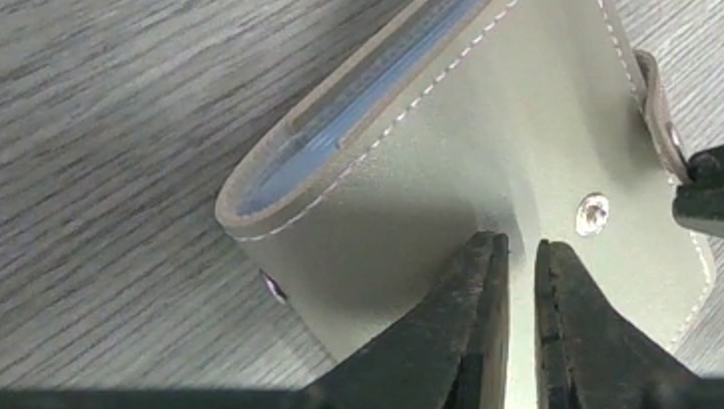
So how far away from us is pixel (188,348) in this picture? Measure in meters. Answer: 0.141 m.
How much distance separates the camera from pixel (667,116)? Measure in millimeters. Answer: Somewhere near 156 mm.
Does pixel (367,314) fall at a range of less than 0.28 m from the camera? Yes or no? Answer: yes
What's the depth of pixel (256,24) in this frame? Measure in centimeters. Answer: I'd say 13.2 cm.
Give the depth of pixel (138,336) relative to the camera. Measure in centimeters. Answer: About 13.6 cm from the camera.
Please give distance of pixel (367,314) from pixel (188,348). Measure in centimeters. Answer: Roughly 2.8 cm in a straight line.
